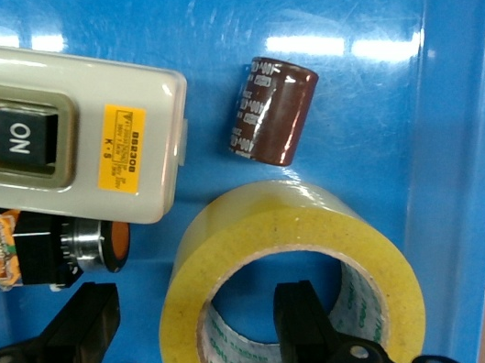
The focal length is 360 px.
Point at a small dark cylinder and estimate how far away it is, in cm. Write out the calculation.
Position in the image: (277, 122)
Endpoints: (256, 160), (286, 62)
Apparent size = sqrt((286 - 256)**2 + (160 - 62)**2) = 102 px
True size ~ 4.2 cm
Depth = focal length * true size / apparent size = 360 * 4.2 / 102 = 14.8 cm
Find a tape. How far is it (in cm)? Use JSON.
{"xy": [226, 258], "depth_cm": 13.8}
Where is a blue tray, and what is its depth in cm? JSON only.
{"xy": [198, 34], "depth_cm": 16.4}
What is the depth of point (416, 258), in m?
0.18
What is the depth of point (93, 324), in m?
0.12
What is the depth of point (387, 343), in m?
0.15
